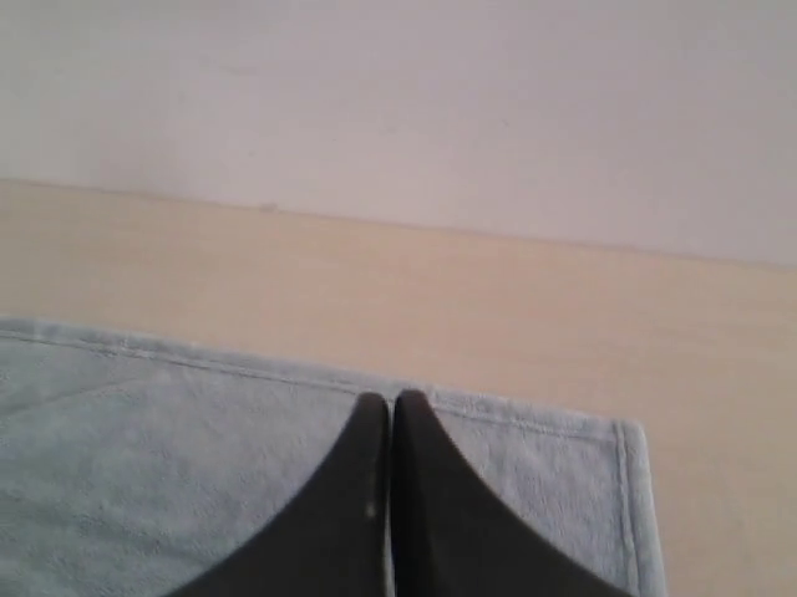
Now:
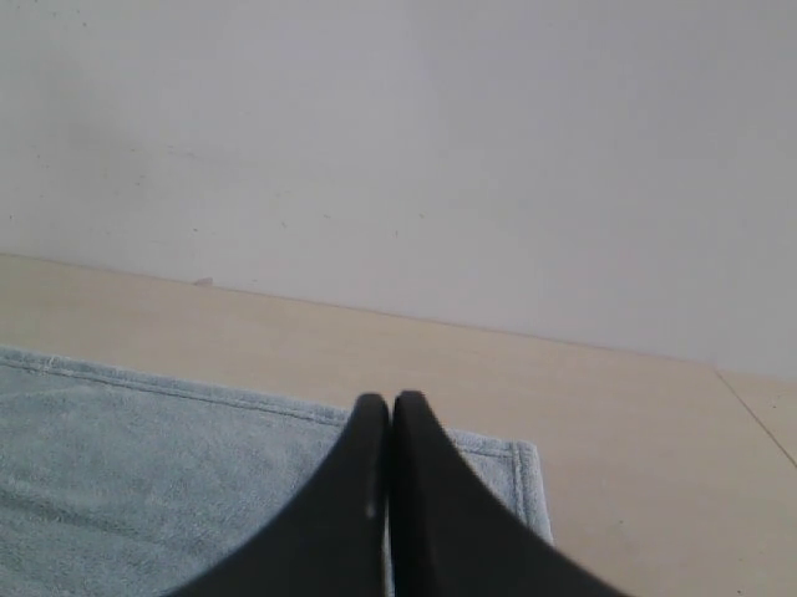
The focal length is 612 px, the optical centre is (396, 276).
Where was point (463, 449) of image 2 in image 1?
[561, 434]
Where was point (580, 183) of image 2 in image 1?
[714, 84]
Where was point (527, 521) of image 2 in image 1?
[632, 533]
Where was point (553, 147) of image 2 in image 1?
[681, 41]
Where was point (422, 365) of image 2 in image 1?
[511, 312]
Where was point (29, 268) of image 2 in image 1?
[93, 207]
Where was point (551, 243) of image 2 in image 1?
[668, 157]
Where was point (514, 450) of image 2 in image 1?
[619, 434]
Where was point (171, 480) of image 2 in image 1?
[257, 493]
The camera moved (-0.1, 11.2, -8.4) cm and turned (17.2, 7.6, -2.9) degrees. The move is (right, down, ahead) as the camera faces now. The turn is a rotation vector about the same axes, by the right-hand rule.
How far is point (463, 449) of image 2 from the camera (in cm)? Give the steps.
Same point in image 1: (561, 434)
Lens distortion: small
With the camera's turn undone = (561, 434) rotated by (-17.2, -7.6, 2.9) degrees = (478, 653)
Parallax in y = 653 - 449 = 204 px
Pixels from centre = 653 - 276 = 377 px
Depth = (focal length · move down - pixels from centre · move ahead) / parallax = (612 · 11.2 - 377 · (-8.4)) / 204 = (6854.4 - (-3166.8)) / 204 = 10021.2 / 204 = 49.1 cm
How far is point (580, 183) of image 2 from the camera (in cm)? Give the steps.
Same point in image 1: (714, 84)
Lens distortion: small
With the camera's turn undone = (714, 84) rotated by (-17.2, -7.6, 2.9) degrees = (610, 292)
Parallax in y = 292 - 183 = 109 px
Pixels from centre = 292 - 276 = 16 px
Depth = (focal length · move down - pixels from centre · move ahead) / parallax = (612 · 11.2 - 16 · (-8.4)) / 109 = (6854.4 - (-134.4)) / 109 = 6988.8 / 109 = 64.1 cm
